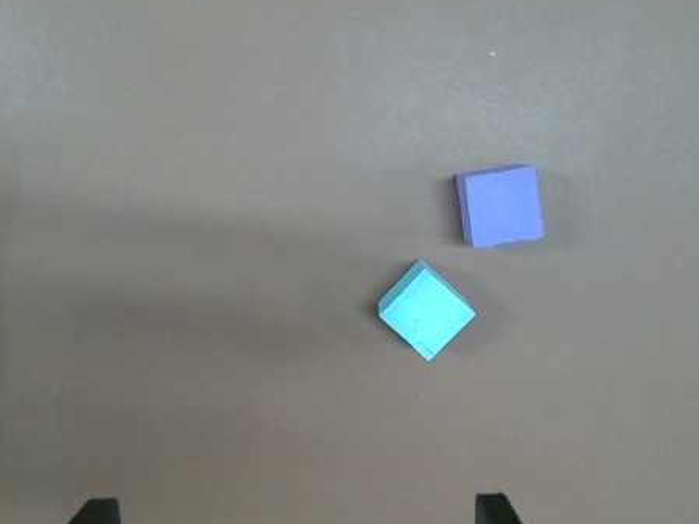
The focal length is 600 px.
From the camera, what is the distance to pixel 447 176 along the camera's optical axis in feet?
1.84

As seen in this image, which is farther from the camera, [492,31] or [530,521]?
[530,521]

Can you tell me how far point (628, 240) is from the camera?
561mm

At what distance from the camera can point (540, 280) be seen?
571 millimetres

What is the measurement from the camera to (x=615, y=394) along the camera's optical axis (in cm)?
58.4

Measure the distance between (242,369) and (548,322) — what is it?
0.30 m

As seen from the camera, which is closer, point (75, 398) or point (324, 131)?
point (324, 131)

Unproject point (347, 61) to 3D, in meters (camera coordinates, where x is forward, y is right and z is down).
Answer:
(0.549, -0.002, -0.181)

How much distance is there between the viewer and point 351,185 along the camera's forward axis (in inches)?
22.28

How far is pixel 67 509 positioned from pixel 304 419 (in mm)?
281

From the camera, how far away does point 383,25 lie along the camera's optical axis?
54.3 centimetres

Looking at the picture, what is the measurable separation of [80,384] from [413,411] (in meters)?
0.34

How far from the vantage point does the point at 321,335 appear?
0.59 m

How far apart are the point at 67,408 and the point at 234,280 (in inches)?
8.94

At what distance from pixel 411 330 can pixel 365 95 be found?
0.22 m

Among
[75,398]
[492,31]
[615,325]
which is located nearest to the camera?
[492,31]

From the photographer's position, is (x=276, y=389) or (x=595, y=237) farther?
(x=276, y=389)

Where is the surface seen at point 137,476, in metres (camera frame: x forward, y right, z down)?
(0.621, -0.223, 0.227)

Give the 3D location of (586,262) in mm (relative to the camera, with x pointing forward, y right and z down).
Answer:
(566, 221, 0)

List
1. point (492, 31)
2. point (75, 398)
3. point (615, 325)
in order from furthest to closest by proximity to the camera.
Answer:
1. point (75, 398)
2. point (615, 325)
3. point (492, 31)

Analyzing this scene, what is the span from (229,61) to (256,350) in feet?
0.90

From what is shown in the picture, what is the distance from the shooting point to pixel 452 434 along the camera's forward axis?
598 millimetres

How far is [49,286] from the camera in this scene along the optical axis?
1.954 feet
